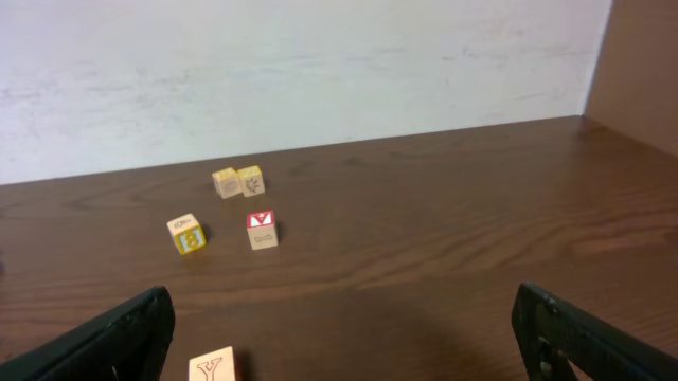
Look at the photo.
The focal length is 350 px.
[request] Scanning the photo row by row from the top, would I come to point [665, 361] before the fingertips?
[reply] No.
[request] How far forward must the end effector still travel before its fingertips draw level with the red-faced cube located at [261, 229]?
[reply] 24.6 centimetres ahead.
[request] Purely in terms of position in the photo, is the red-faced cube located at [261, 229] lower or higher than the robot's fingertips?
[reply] The red-faced cube located at [261, 229] is higher in the photo.
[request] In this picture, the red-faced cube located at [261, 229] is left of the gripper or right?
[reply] Looks like left.
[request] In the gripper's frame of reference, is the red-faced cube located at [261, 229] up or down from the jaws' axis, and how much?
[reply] Move the gripper 12.1 centimetres down.
